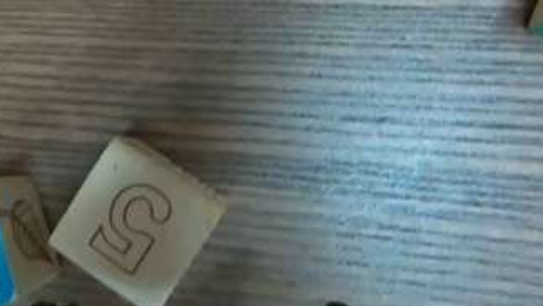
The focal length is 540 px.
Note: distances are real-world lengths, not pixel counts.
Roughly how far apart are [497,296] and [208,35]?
10.2 cm

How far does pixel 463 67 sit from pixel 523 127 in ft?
0.071

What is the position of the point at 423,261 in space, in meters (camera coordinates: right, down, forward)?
(0.039, 0.028, 0.152)

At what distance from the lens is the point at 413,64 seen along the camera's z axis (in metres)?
0.152

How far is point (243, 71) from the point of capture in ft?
0.492

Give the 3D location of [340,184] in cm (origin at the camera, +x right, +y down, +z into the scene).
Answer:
(1.7, 0.8, 15.1)

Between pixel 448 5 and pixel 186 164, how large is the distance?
81 millimetres

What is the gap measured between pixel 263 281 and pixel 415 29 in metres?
0.079

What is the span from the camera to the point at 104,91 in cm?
14.8

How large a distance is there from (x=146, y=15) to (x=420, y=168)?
8.5 centimetres

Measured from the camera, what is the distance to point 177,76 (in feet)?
0.489

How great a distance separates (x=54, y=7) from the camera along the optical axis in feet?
0.485

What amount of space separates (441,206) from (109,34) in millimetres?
101

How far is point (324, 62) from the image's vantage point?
0.151 m

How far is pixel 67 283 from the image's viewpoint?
0.149 meters

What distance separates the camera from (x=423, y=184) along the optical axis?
15.2cm

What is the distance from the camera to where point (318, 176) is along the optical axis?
15.1cm

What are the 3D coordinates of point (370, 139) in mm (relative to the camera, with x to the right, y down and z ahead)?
(25, -4, 151)
